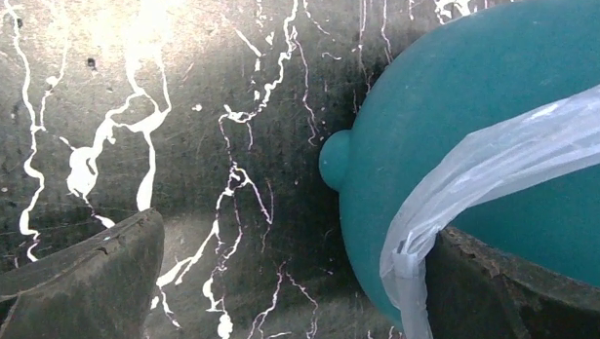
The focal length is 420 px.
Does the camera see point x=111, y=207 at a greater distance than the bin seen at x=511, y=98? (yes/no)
Yes
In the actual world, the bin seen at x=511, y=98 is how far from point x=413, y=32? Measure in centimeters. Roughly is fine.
14 centimeters
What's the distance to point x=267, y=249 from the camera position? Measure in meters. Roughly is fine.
0.23 meters
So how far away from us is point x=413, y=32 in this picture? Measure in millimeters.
271 millimeters
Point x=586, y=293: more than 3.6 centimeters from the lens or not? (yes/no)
Yes
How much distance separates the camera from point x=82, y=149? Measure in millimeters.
173 millimeters
